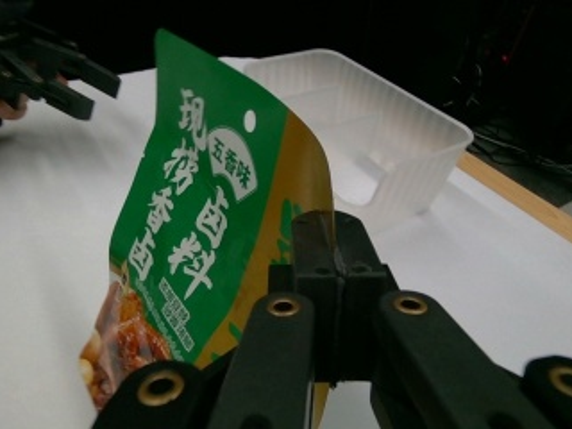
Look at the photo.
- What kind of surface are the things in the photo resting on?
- A white tabletop with a wooden edge
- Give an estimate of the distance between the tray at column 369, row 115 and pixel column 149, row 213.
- around 0.303m
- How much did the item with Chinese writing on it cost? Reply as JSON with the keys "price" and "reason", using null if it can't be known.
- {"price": null, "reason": "The photo doesn't show what the item cost."}
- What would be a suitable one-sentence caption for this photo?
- A black gripper holds a green and gold food packet near a translucent plastic tray on a white table.
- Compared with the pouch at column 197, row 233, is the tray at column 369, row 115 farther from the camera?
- yes
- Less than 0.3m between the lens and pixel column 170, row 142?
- yes
